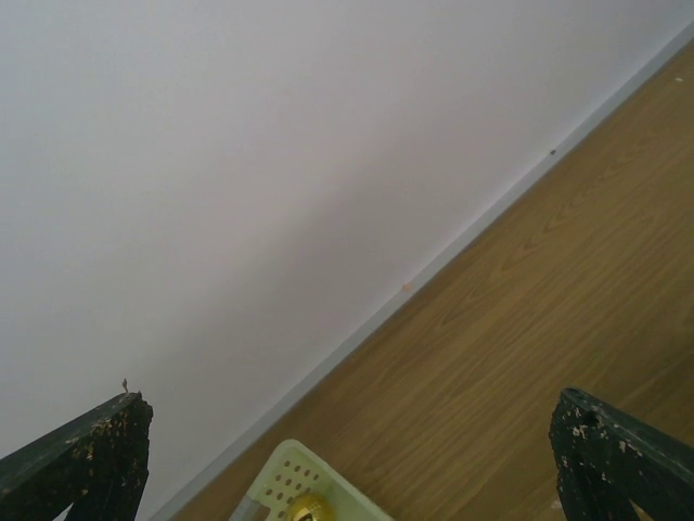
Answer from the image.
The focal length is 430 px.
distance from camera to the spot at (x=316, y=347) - 55 centimeters
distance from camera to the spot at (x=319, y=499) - 41 centimeters
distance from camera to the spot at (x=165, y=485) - 55 centimeters
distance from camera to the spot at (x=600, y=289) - 42 centimeters
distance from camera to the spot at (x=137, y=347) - 43 centimeters
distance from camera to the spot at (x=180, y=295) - 43 centimeters
